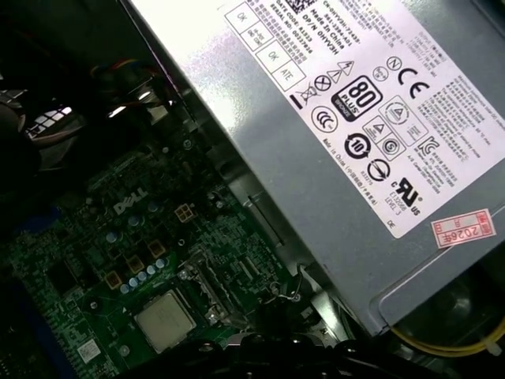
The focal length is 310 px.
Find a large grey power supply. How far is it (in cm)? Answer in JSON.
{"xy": [355, 142], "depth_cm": 8.2}
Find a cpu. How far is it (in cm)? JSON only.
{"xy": [164, 320], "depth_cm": 21.0}
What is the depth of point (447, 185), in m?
0.080
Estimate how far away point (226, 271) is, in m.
0.219
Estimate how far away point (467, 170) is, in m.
0.081
